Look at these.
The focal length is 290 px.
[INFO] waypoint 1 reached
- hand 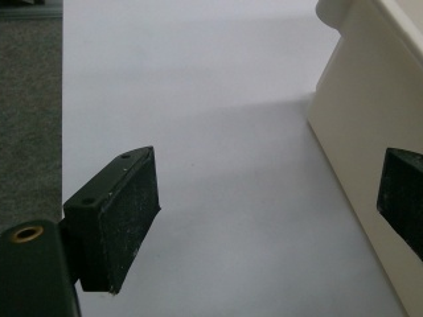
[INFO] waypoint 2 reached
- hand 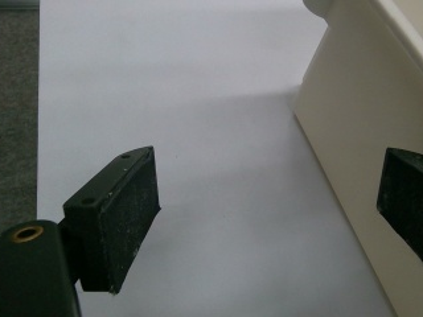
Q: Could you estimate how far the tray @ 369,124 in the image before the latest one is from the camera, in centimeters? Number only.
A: 11.9
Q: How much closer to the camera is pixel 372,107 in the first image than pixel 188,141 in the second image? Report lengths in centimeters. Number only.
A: 4.2
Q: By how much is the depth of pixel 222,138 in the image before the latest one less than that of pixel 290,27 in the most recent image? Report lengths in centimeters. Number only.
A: 4.0
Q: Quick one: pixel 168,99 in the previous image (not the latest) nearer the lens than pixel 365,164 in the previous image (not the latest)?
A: No
